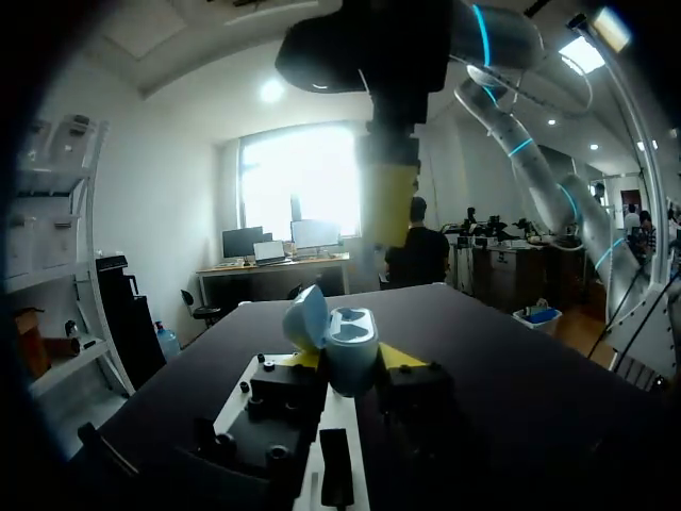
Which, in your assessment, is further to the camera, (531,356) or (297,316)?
(531,356)

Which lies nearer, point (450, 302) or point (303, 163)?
point (450, 302)

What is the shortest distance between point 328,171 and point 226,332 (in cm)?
265.3

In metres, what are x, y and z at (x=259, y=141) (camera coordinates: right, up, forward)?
(-1.281, 1.675, 2.634)

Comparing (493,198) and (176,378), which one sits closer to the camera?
(176,378)

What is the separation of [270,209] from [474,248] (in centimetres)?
246.8

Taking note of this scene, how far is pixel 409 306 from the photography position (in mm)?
535

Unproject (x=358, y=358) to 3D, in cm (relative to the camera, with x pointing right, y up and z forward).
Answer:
(0.3, -4.4, 9.5)

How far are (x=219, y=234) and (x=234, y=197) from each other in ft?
1.796

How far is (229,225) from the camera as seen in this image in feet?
8.961

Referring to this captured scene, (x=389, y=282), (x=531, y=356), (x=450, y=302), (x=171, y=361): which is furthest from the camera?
(x=389, y=282)

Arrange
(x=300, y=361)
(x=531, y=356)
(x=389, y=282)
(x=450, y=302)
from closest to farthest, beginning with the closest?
(x=300, y=361)
(x=531, y=356)
(x=450, y=302)
(x=389, y=282)

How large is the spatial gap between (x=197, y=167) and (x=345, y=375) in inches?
118.15

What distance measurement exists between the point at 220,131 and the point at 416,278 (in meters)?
2.931

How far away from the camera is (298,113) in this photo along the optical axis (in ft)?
7.577

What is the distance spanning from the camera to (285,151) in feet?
8.805

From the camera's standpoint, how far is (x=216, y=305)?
7.783ft

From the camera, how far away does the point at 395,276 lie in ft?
5.259

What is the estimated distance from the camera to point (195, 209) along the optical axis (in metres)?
2.129

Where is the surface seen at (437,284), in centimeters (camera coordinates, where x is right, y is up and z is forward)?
(28.7, -7.9, 69.6)

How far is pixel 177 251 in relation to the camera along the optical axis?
1.809 metres

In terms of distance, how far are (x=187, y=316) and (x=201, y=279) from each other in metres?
0.441

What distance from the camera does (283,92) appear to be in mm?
1820
